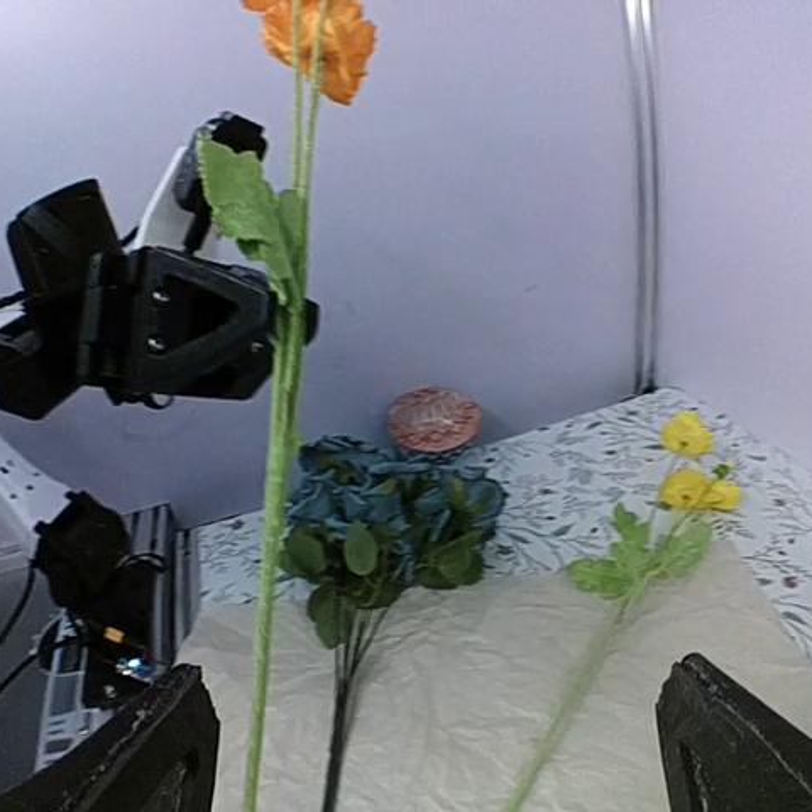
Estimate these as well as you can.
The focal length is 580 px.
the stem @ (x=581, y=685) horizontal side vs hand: Right
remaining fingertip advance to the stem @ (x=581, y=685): 21.3 cm
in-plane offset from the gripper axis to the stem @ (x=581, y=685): 11.9 cm to the right, then 29.0 cm down
